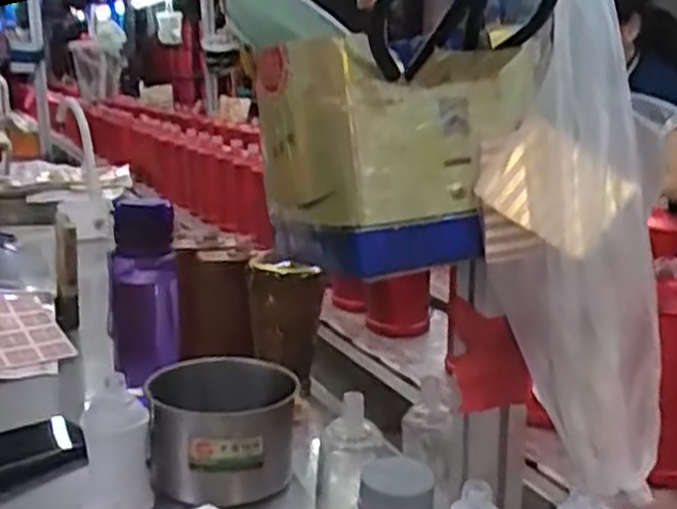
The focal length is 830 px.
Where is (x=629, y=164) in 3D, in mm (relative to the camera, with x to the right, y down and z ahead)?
(168, -52, 479)

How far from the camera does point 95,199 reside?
5.923 feet

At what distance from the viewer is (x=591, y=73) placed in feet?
1.57

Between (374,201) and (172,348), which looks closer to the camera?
(374,201)

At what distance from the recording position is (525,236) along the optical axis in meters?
0.51

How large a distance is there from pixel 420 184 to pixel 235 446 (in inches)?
13.38

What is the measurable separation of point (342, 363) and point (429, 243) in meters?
0.58

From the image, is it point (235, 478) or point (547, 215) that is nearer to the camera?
point (547, 215)

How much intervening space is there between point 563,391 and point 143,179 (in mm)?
1904

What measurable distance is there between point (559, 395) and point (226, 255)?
582mm

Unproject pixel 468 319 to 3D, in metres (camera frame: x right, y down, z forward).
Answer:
(0.093, 0.046, 0.591)

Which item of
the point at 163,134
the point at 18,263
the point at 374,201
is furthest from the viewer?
the point at 163,134

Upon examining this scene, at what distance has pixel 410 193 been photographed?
0.48m

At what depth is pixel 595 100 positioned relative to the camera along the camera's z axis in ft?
1.56

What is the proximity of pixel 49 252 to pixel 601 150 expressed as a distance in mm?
1464

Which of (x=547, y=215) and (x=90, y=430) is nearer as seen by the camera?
(x=547, y=215)

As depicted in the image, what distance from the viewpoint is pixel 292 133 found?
522 millimetres

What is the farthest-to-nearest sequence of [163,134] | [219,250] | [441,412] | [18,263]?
[163,134]
[18,263]
[219,250]
[441,412]

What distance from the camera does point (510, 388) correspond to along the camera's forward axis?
585mm

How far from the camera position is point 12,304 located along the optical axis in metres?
1.12

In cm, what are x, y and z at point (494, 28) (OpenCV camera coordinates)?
(9.8, -14.3, 52.5)

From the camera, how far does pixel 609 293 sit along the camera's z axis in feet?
1.57

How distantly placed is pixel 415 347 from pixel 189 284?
11.65 inches
